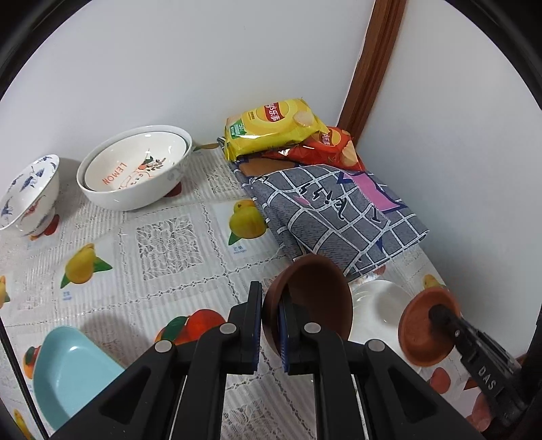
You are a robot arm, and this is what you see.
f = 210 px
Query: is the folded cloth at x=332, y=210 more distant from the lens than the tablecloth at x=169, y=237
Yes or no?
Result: yes
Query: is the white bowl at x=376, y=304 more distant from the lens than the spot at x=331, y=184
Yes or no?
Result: no
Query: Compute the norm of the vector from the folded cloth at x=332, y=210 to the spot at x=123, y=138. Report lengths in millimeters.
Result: 387
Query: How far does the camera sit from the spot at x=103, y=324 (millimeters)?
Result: 162
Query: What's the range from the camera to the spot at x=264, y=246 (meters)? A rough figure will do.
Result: 0.27
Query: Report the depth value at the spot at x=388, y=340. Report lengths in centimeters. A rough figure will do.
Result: 20
